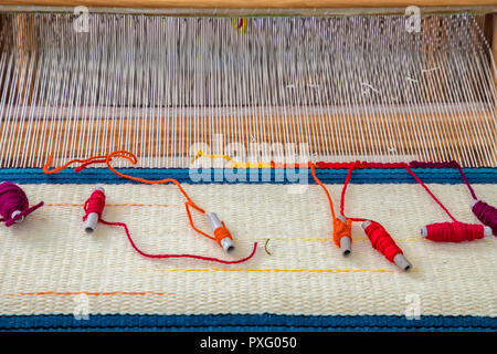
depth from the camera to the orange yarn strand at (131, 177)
I'd estimate 108 centimetres.
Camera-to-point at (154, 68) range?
Roughly 130 centimetres.
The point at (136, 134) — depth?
Around 121 centimetres.
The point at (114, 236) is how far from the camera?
The depth is 102 centimetres.
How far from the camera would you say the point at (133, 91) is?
Estimated at 127 centimetres.
